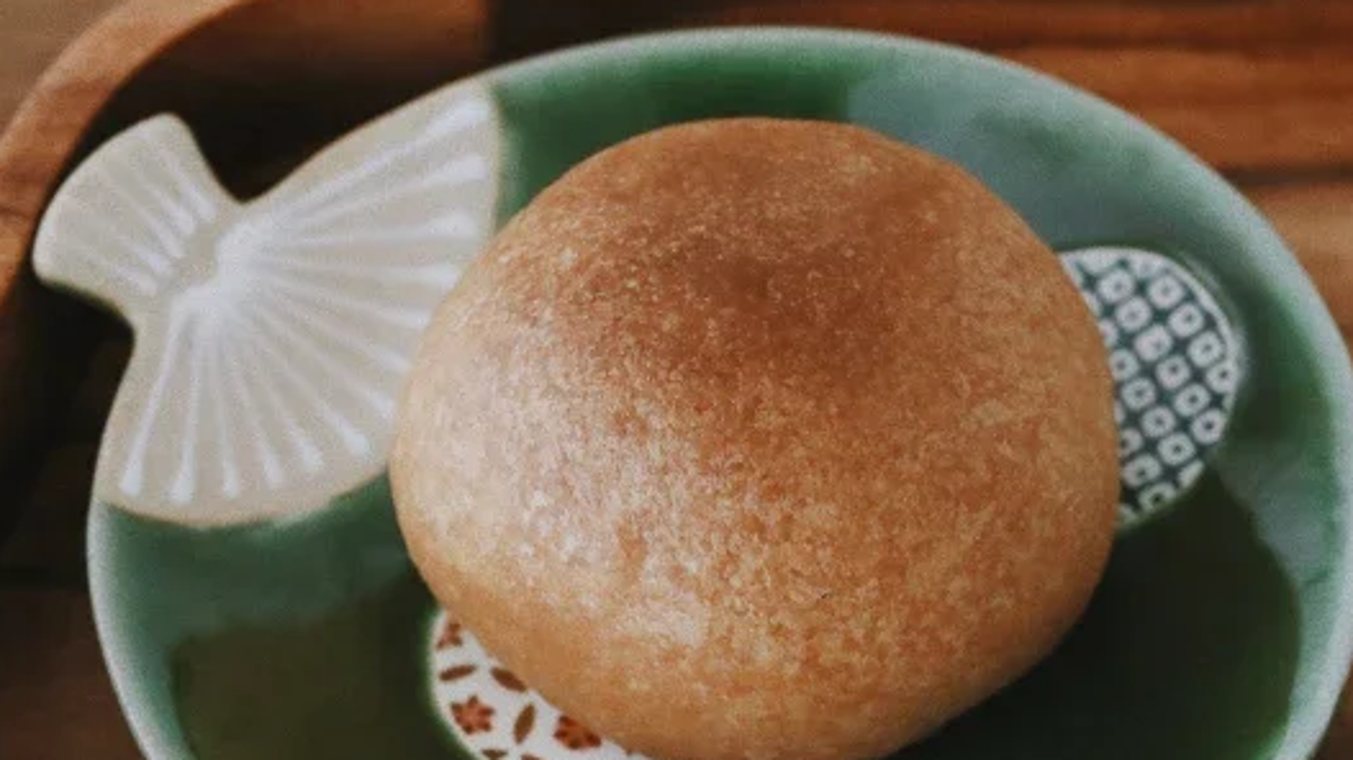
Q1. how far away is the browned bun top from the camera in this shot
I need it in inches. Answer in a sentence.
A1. Seen from the camera, the browned bun top lies at a depth of 14.2 in.

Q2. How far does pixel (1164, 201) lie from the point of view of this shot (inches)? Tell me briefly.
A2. Measured from the camera, pixel (1164, 201) is 16.3 in away.

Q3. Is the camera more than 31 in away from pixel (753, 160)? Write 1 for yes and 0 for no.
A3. 0

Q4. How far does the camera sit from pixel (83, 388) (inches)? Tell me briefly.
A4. The camera is separated from pixel (83, 388) by 16.7 in.

